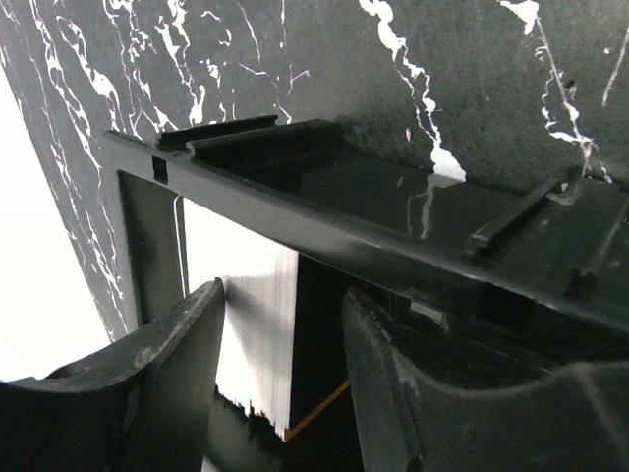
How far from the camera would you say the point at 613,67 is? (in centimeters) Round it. From the viewpoint of this photo, the point at 613,67 is 11 cm away.
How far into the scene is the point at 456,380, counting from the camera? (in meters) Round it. The point at 456,380 lies at roughly 0.07 m from the camera.
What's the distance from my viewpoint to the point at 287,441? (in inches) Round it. Measured from the camera, the point at 287,441 is 6 in away.
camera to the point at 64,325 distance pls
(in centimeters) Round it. The point at 64,325 lies at roughly 42 cm from the camera.
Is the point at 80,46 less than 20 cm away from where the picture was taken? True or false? false
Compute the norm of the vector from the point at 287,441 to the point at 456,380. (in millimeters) Going straight from the point at 287,441 to the point at 456,380 covers 99 mm.
